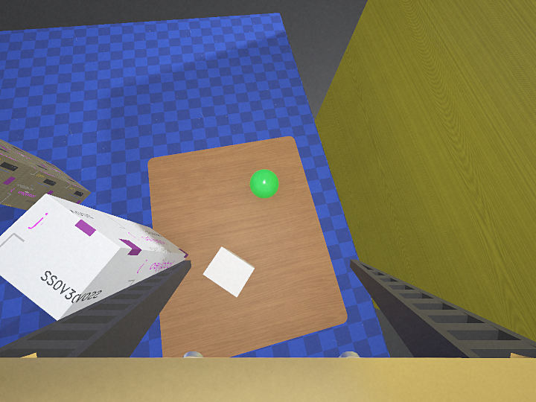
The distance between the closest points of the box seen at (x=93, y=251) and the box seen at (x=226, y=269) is 6 cm.
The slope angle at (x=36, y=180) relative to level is 90°.
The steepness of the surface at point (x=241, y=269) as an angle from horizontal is 0°.
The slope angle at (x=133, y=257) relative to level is 90°.
